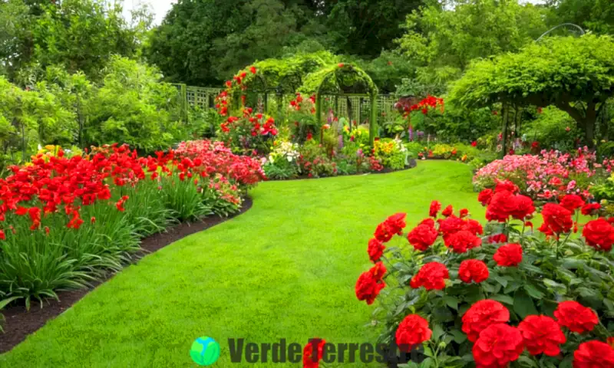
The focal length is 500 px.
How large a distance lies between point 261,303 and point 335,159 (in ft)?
25.2

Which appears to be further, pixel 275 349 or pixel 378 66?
pixel 378 66

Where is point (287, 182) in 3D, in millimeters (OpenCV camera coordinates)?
(-382, -37, 9773)

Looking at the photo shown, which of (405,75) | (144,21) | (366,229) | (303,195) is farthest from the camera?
(405,75)

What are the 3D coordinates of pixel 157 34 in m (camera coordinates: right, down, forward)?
(-8.03, -8.03, 26.95)

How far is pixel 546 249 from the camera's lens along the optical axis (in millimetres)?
2758

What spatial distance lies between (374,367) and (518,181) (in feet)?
18.5

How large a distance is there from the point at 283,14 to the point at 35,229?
74.6ft

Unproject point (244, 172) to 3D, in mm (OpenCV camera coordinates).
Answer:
(-926, -176, 7422)

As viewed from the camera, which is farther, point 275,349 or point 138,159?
point 138,159

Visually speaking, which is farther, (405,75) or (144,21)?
(405,75)

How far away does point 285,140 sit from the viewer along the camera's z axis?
1109 cm

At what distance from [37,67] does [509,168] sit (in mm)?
10463

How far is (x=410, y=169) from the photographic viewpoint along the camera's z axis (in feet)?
39.2

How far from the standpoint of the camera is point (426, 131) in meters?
16.5

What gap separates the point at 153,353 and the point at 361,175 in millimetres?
7989

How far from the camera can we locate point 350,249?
530 centimetres

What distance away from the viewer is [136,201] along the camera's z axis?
5379 millimetres

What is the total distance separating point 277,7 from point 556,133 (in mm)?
17884

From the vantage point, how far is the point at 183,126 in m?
14.2

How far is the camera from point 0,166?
21.3 ft

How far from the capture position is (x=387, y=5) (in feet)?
86.8

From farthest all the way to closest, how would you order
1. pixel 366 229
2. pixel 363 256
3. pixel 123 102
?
pixel 123 102
pixel 366 229
pixel 363 256
